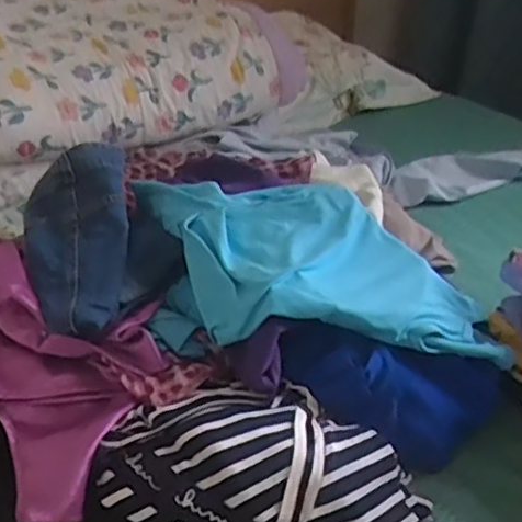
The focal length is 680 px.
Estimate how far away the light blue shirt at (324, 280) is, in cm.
69.2
